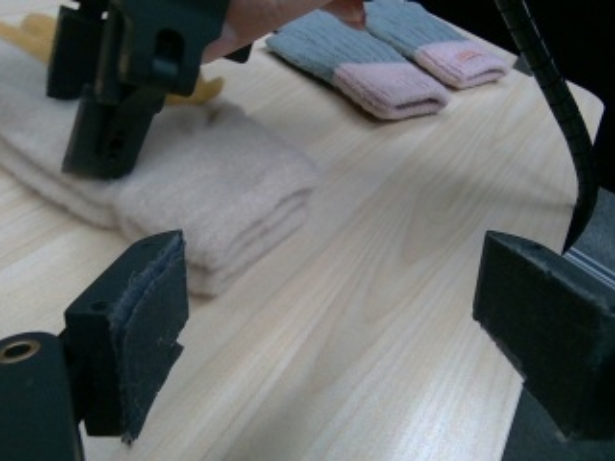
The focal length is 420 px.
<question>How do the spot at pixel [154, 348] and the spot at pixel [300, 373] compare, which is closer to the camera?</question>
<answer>the spot at pixel [154, 348]</answer>
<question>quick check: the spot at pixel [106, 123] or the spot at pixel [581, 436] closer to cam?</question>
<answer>the spot at pixel [581, 436]</answer>
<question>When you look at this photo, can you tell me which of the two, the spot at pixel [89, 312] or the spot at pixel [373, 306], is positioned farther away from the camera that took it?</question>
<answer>the spot at pixel [373, 306]</answer>
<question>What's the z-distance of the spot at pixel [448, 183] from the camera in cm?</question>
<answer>25.9 centimetres</answer>
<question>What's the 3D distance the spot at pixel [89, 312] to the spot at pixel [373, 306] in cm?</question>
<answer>13.8 centimetres</answer>
